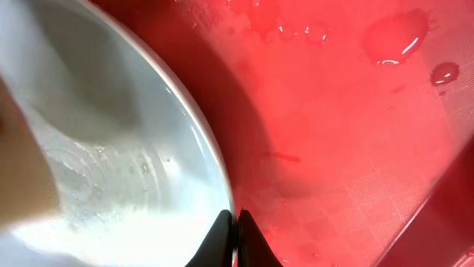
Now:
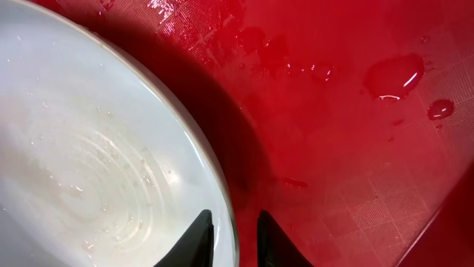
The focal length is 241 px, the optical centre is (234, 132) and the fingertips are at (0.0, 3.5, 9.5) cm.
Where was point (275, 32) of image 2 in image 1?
out of view
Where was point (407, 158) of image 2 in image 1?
[407, 128]
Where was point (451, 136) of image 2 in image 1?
[455, 103]
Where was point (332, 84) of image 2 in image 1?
[328, 48]
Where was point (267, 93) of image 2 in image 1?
[259, 60]
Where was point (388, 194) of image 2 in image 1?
[386, 168]
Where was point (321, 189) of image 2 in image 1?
[317, 164]
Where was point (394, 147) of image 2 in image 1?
[394, 117]
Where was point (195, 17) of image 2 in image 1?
out of view
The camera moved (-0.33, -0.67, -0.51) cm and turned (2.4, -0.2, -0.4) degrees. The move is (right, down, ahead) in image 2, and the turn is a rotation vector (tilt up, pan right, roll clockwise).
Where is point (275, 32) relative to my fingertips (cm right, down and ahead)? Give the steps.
Same point in image 1: out of view, so can't triangulate
Estimated depth ≈ 7.8 cm
Right of the camera = (x - centre x) * depth / focal length = (275 - 234) * 7.8 / 241 = 1.3 cm
Down from the camera = (y - centre y) * depth / focal length = (32 - 132) * 7.8 / 241 = -3.2 cm
From the fingertips = (right, down, depth) - fingertips = (1.3, -3.2, 7.8) - (0.0, 3.5, 9.5) = (1.3, -6.7, -1.7) cm
Between the fingers? no
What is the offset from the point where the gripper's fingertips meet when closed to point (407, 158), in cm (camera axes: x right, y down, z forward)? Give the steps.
Same point in image 1: (407, 128)
Lens distortion: small
Without the rotation = (407, 128) rotated by (-2.4, 0.2, 0.4) degrees = (408, 139)
Parallax in y = 139 - 158 = -19 px
Pixels from centre = 139 - 132 = 7 px
Depth = (focal length * move down - pixels from centre * move ahead) / parallax = (241 * (-0.67) - 7 * (-0.51)) / (-19) = (-161.47 - (-3.57)) / (-19) = -157.9 / (-19) = 8.3 cm
Right of the camera = (x - centre x) * depth / focal length = (407 - 234) * 8.3 / 241 = 6.0 cm
Down from the camera = (y - centre y) * depth / focal length = (158 - 132) * 8.3 / 241 = 0.9 cm
From the fingertips = (right, down, depth) - fingertips = (6.0, 0.9, 8.3) - (0.0, 3.5, 9.5) = (6.0, -2.6, -1.2) cm
Between the fingers? no
